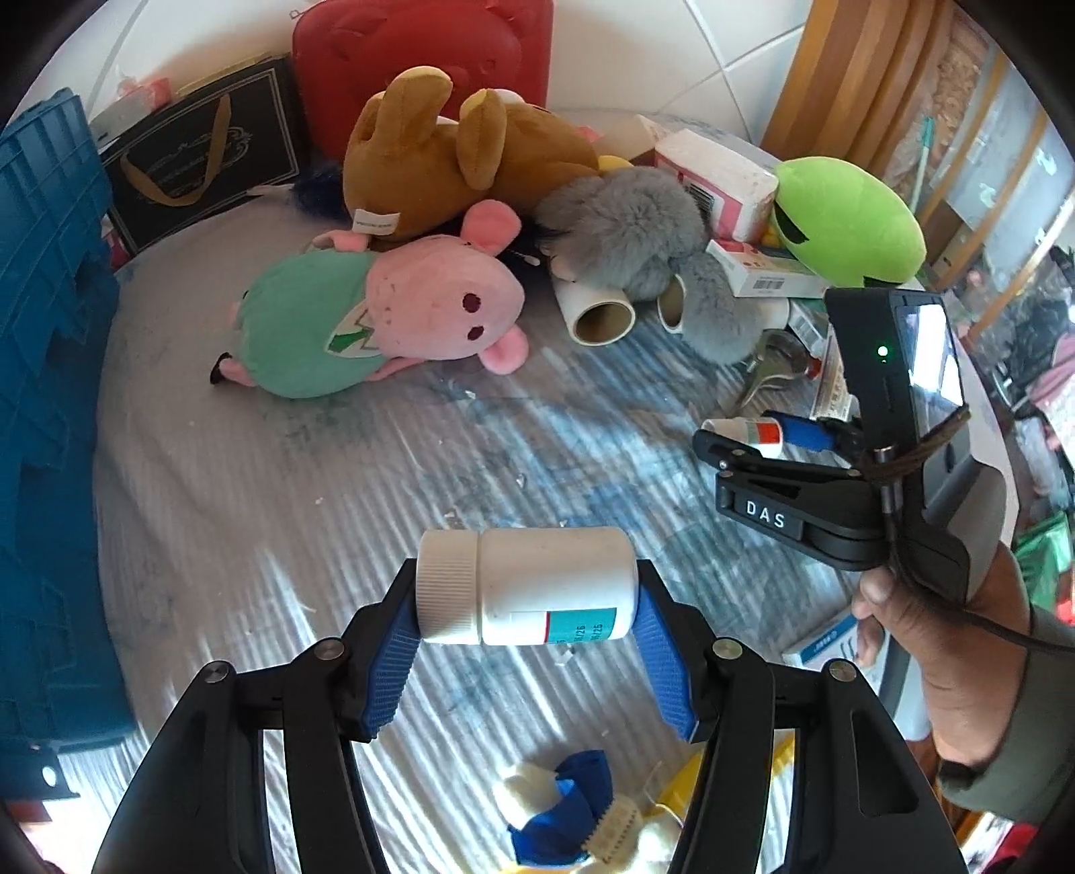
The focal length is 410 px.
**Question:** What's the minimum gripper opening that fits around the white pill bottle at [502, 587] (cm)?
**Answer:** roughly 3.1 centimeters

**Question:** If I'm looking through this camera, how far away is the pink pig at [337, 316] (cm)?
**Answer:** It's roughly 19.0 centimeters from the lens.

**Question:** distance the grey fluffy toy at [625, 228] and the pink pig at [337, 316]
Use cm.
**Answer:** Approximately 16.6 centimeters.

